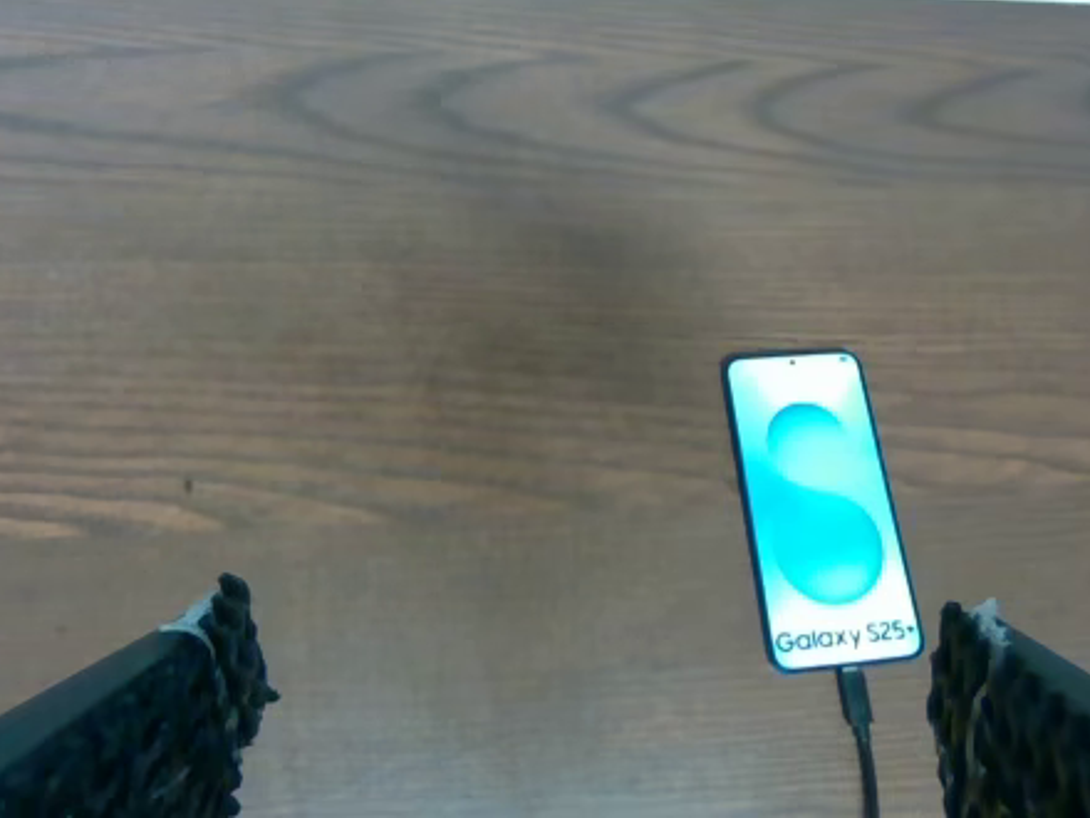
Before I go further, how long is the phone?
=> 156 mm
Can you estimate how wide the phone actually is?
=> 74 mm
